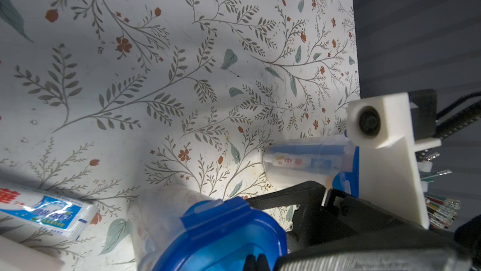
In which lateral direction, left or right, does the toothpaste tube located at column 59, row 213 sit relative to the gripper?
Left for the toothpaste tube located at column 59, row 213.
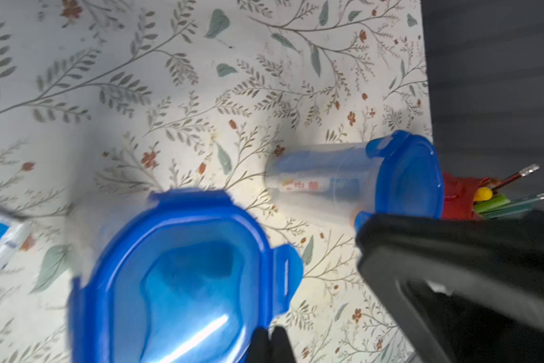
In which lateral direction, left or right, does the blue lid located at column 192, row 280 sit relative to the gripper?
Left for the blue lid located at column 192, row 280.
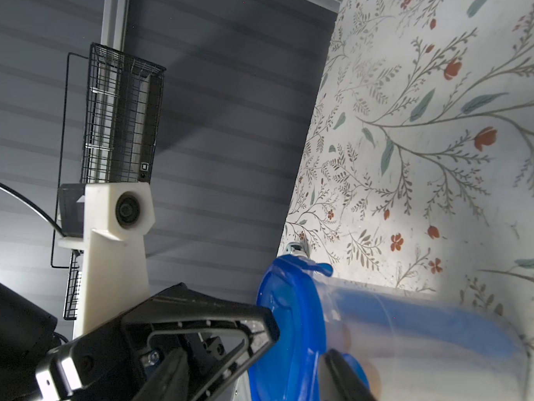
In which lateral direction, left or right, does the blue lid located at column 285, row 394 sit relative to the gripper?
Right for the blue lid located at column 285, row 394.
